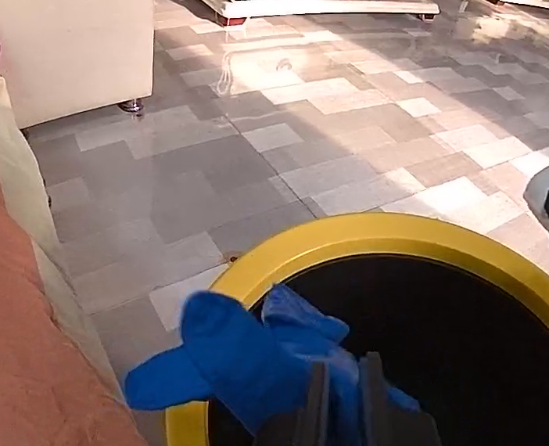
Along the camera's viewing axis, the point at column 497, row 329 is 30.7 centimetres out.
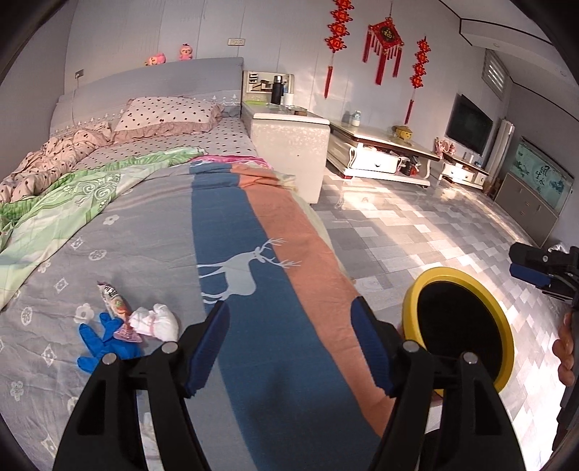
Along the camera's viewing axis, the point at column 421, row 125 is 242.9 centimetres out.
